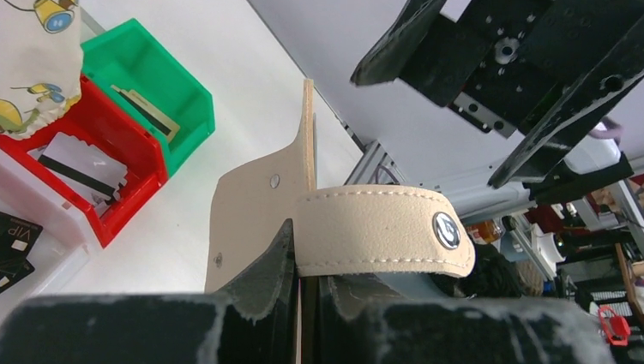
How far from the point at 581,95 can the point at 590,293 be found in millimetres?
4952

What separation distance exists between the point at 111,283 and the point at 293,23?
0.689m

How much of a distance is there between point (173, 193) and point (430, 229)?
486 millimetres

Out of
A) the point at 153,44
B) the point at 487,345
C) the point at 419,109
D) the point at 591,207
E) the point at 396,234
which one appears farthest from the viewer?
the point at 591,207

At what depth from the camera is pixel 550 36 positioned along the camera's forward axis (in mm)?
215

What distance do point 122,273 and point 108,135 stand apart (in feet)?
0.551

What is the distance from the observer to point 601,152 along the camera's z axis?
1.504ft

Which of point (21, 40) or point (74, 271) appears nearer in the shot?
point (21, 40)

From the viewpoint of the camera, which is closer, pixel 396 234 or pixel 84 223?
pixel 396 234

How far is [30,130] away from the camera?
0.312 meters

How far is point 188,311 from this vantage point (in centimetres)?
3.3

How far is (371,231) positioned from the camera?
3.45 inches

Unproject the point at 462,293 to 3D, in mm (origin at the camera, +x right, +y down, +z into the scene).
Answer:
(338, 268, 903)

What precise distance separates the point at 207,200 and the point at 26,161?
0.245 m

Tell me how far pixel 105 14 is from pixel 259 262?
23.41 inches

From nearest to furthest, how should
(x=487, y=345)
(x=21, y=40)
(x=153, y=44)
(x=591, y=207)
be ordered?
(x=487, y=345), (x=21, y=40), (x=153, y=44), (x=591, y=207)

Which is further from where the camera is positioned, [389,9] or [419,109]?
[419,109]

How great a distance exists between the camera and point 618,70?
0.190 m

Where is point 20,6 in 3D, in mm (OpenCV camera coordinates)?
(-180, -105, 212)

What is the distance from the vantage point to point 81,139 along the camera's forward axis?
17.61 inches

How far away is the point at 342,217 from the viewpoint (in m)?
0.091

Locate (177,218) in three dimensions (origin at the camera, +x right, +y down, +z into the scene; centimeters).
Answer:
(-20.0, 5.1, 50.6)

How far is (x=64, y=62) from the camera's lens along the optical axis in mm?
256
